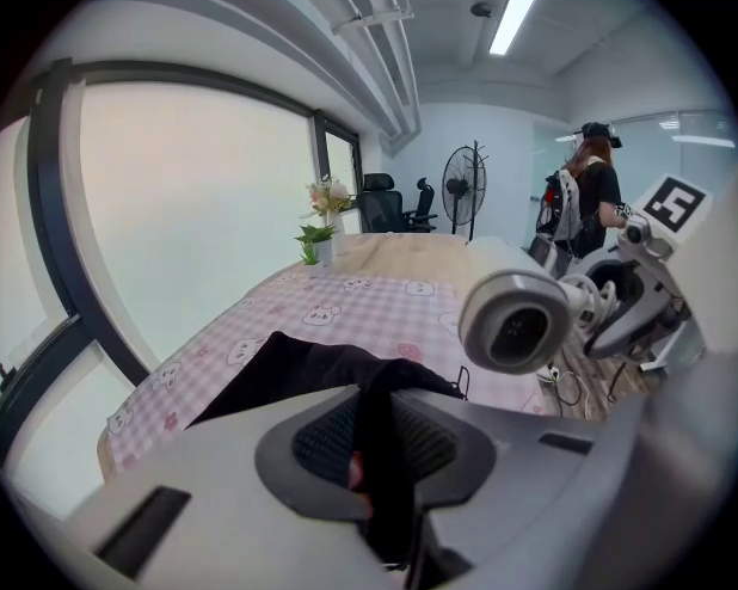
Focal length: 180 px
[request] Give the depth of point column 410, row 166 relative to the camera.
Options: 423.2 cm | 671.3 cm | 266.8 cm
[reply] 266.8 cm
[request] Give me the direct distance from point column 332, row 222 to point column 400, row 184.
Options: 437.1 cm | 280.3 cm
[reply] 280.3 cm
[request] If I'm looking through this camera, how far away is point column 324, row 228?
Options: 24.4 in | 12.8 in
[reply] 24.4 in
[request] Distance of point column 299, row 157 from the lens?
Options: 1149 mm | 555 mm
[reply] 1149 mm
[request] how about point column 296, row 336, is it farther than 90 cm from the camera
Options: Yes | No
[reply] No
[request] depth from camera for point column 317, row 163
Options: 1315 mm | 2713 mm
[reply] 1315 mm
